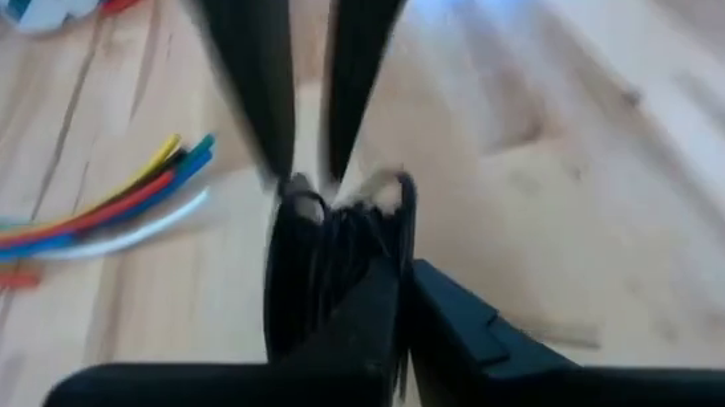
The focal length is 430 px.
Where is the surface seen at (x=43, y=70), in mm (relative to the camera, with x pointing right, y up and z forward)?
(-219, 91, 290)

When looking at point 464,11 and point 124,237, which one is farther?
point 464,11

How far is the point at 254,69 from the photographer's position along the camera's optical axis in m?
0.08

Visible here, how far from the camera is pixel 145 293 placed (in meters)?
0.17

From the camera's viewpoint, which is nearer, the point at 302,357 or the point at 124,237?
the point at 302,357

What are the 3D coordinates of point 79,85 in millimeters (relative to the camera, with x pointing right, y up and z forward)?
(-183, 76, 274)

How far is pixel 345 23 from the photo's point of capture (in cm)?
7.8

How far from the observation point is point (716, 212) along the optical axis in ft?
0.54

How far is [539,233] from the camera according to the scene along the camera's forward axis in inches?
6.68

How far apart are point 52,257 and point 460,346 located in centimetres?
19.9

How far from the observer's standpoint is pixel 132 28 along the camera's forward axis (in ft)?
1.01

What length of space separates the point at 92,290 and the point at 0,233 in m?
0.06

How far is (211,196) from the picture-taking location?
7.95 inches

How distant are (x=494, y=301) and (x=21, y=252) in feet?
0.65

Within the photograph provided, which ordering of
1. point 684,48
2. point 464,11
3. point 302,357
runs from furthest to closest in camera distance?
point 464,11 > point 684,48 > point 302,357

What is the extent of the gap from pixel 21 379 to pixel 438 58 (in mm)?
243

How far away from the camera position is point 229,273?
6.93 inches
